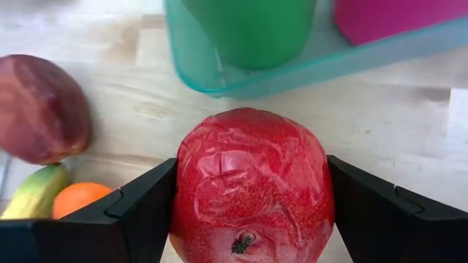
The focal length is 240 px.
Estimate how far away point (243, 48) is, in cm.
13.1
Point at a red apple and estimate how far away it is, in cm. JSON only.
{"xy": [254, 209], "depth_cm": 7.8}
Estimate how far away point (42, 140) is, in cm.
15.7
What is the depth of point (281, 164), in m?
0.082
